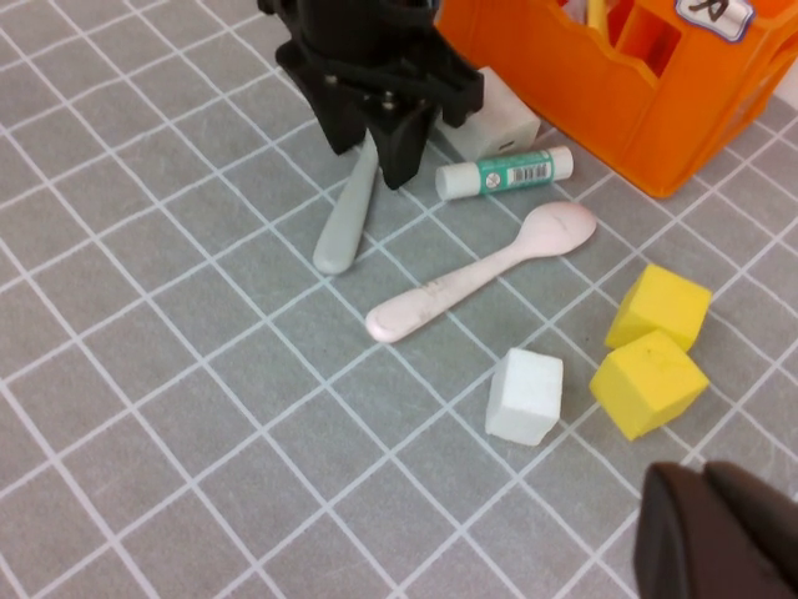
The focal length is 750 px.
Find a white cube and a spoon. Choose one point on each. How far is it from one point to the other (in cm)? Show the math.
White cube: at (525, 399), depth ≈ 35.1 cm
Spoon: at (555, 227), depth ≈ 44.2 cm
Gap across the image ≈ 9.6 cm
Depth gap = 44.2 − 35.1 = 9.1 cm
Straight-line distance = √(gap across the image² + depth gap²) = √(9.6² + 9.1²) = 13.2 cm
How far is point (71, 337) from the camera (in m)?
0.384
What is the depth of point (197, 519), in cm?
34.4
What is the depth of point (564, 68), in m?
0.472
